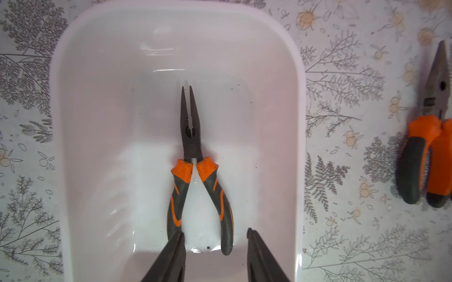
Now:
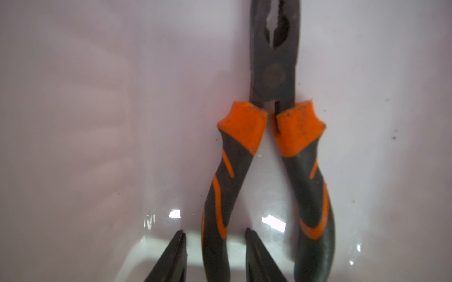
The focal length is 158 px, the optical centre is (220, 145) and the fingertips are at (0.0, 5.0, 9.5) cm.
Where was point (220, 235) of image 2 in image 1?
[175, 224]
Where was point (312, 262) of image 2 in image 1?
[223, 233]
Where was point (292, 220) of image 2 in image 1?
[213, 216]
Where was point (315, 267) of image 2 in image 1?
[224, 236]
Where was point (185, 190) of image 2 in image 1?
[154, 210]
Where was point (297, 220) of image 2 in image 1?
[215, 214]
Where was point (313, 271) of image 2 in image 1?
[222, 239]
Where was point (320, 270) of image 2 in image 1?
[224, 238]
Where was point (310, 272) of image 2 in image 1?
[223, 238]
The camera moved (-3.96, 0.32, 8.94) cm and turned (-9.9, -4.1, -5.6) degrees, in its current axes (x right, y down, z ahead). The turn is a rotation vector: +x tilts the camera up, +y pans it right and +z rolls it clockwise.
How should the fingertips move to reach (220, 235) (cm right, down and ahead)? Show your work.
Match in image 1: (175, 224)
Lens distortion: small, but non-square pixels can throw off triangulation
Depth ≈ 7.4 cm
Right of the camera ≈ 0.0 cm
Down from the camera ≈ 3.9 cm
From the fingertips = (right, down, depth) − fingertips = (0.0, 3.9, 7.4) − (0.0, 5.0, 9.5) = (0.0, -1.1, -2.1) cm
Between the fingers? no
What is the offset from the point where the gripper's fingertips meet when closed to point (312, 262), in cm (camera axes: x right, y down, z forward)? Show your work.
Match in image 1: (223, 233)
Lens distortion: small
Corrected for the turn = (223, 233) rotated by (9.9, 4.1, 5.6) degrees = (227, 201)
Disparity in x = 227 − 312 = -85 px
Pixels from centre = 227 − 220 = 7 px
Depth = (focal length × move right − pixels from centre × move ahead) ÷ disparity = (158 × (-3.96) − 7 × 8.94) ÷ (-85) = (-625.68 − 62.58) ÷ (-85) = -688.26 ÷ (-85) = 8.1 cm
Right of the camera ≈ 4.7 cm
Down from the camera ≈ 5.6 cm
From the fingertips = (right, down, depth) − fingertips = (4.7, 5.6, 8.1) − (0.0, 5.0, 9.5) = (4.7, 0.6, -1.4) cm
Between the fingers? maybe
